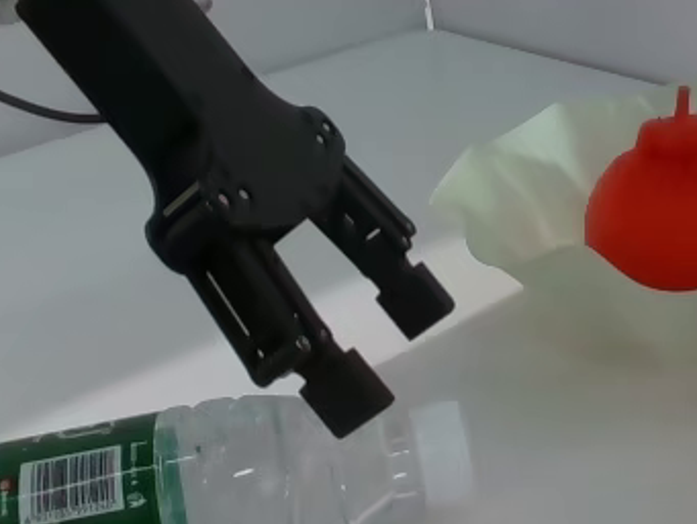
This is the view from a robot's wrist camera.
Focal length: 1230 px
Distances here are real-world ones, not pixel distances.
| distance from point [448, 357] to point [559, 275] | 7.9 centimetres. |
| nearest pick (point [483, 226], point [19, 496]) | Point [19, 496]. |
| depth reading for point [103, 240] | 71.8 centimetres. |
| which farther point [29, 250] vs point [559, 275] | Point [29, 250]. |
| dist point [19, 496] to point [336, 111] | 52.4 centimetres. |
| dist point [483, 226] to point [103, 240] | 28.1 centimetres. |
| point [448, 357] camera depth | 51.2 centimetres. |
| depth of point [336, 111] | 85.8 centimetres. |
